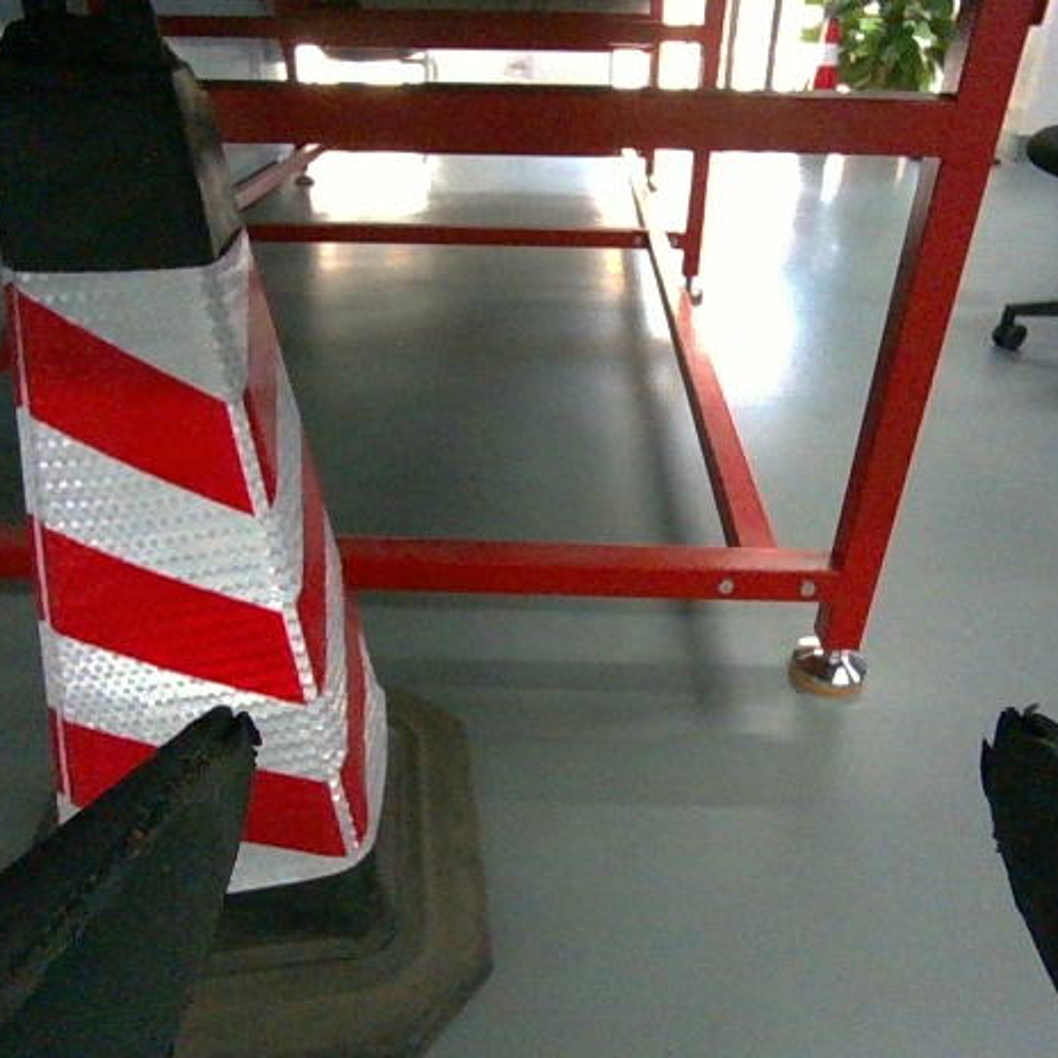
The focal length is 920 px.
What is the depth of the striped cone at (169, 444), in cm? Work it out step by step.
True span: about 14.5 cm
Opposite edges: (24, 460), (300, 430)
Span in pixels = sqrt((300 - 24)^2 + (460 - 430)^2) = 278 px
Distance from the camera = focal length * true span / span in pixels = 920 * 14.5 / 278 = 48.0 cm
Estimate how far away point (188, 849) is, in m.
0.09
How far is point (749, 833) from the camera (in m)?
0.82
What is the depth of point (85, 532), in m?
0.50
